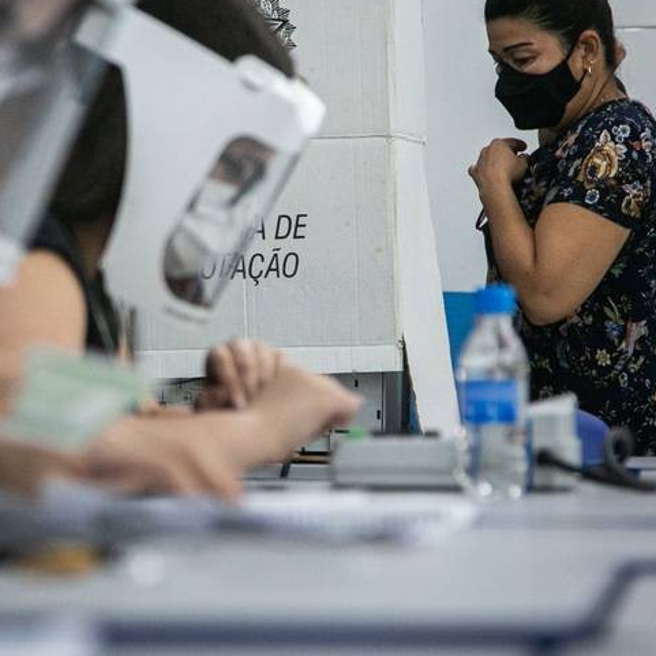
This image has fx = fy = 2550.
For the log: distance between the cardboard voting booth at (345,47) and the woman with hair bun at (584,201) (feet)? Straight line: 1.6 ft.
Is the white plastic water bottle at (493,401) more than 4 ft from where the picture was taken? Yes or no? yes
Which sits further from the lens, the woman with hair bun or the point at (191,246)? The woman with hair bun sits farther back.
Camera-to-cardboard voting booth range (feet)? Estimated at 12.9 ft.
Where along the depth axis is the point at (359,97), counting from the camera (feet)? The point at (359,97) sits about 12.9 ft away.
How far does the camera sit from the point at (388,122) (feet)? About 12.8 ft from the camera.
